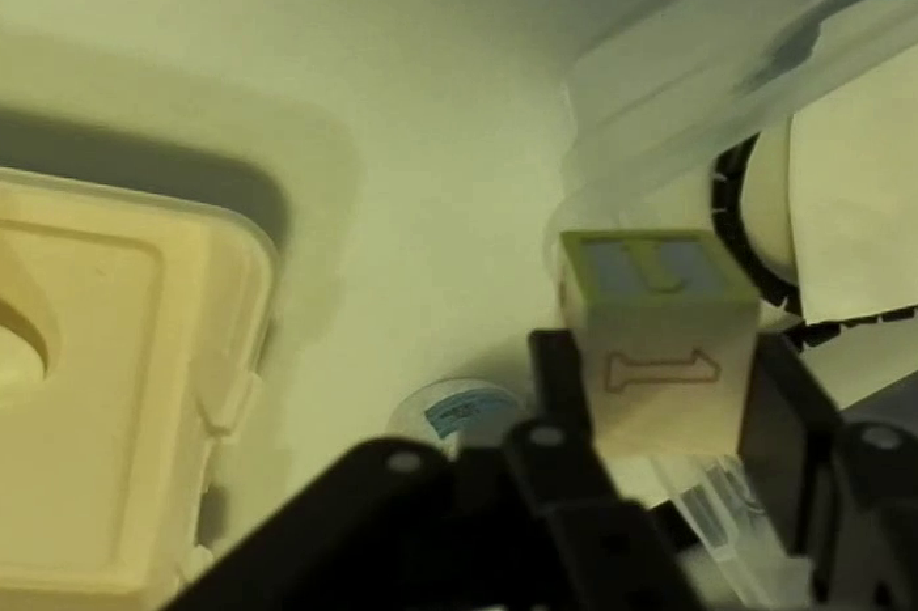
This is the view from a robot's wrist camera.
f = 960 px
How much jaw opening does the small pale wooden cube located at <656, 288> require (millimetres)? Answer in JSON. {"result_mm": 29}
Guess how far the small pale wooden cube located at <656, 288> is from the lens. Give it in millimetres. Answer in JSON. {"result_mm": 158}
